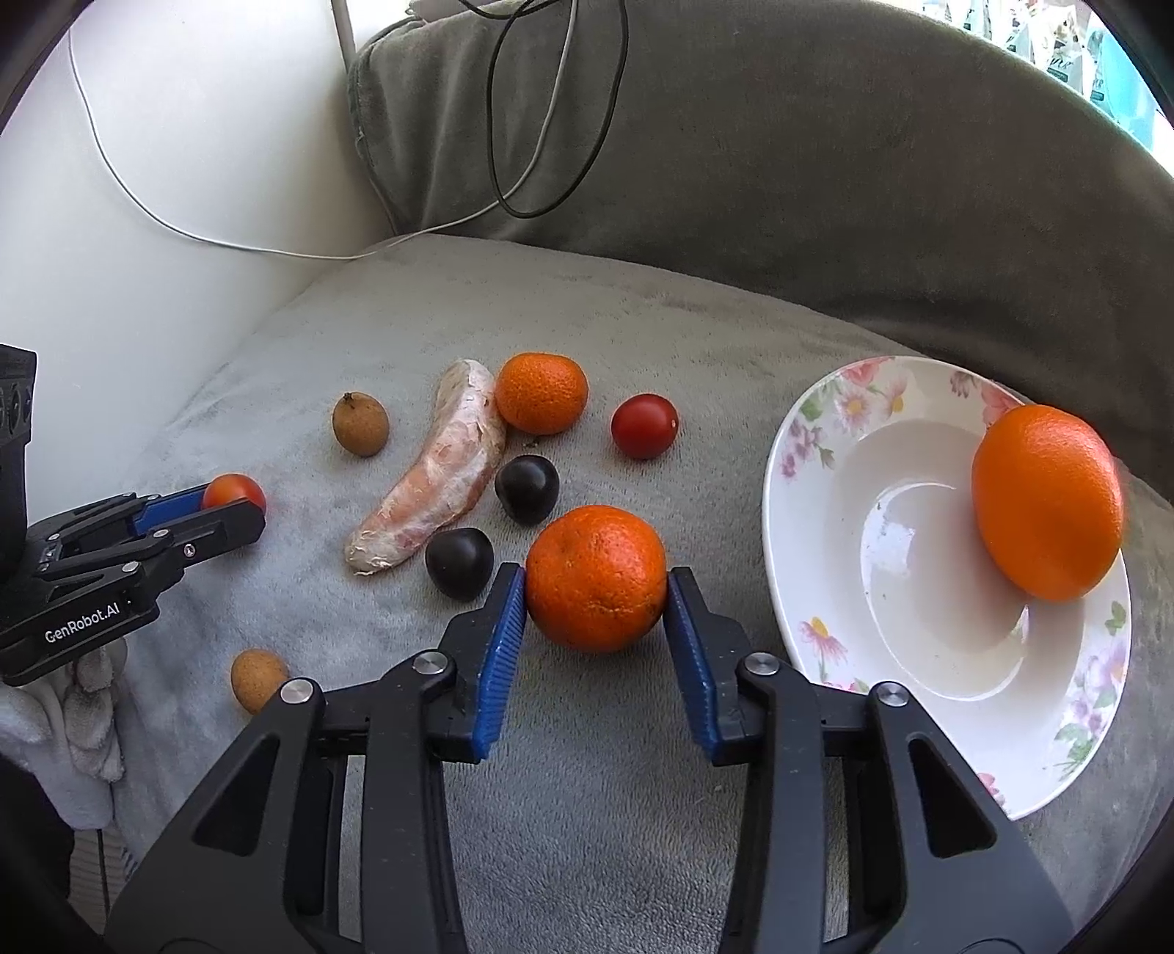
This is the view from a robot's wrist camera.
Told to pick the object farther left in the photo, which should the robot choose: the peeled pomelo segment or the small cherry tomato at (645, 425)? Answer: the peeled pomelo segment
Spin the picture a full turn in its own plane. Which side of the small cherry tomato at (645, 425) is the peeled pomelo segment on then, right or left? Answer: left
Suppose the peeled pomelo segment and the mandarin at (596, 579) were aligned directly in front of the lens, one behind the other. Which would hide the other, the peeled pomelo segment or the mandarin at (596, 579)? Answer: the mandarin
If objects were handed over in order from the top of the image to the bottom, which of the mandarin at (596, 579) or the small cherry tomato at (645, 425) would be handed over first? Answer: the small cherry tomato
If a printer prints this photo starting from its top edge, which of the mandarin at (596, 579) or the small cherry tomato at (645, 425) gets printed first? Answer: the small cherry tomato
